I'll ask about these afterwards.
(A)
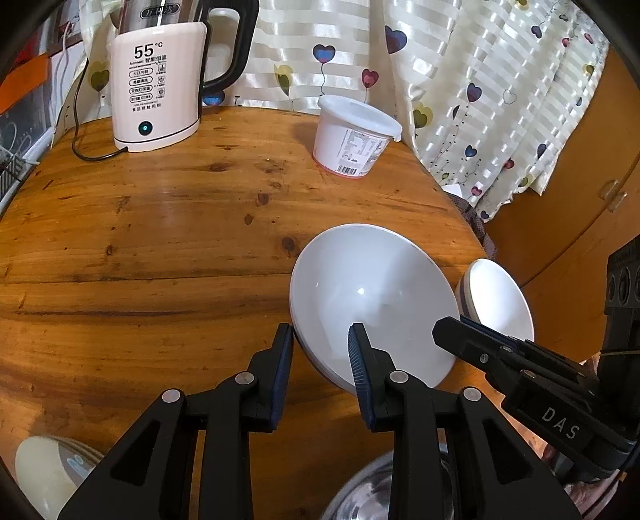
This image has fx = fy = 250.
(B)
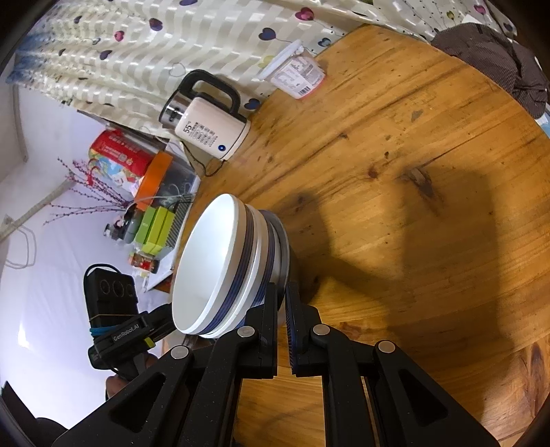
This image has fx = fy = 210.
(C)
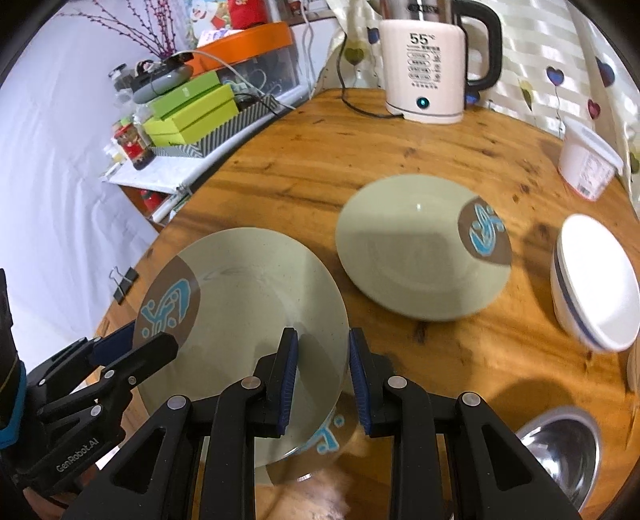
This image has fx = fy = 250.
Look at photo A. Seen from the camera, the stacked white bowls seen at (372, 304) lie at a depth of 169 mm.
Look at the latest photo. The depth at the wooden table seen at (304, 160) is 301 mm.
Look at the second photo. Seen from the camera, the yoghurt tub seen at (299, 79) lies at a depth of 300 mm.
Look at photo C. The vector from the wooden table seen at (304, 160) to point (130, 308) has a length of 292 mm.
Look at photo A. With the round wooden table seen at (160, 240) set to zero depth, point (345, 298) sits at -24 mm.
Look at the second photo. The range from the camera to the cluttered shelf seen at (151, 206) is 725 mm.
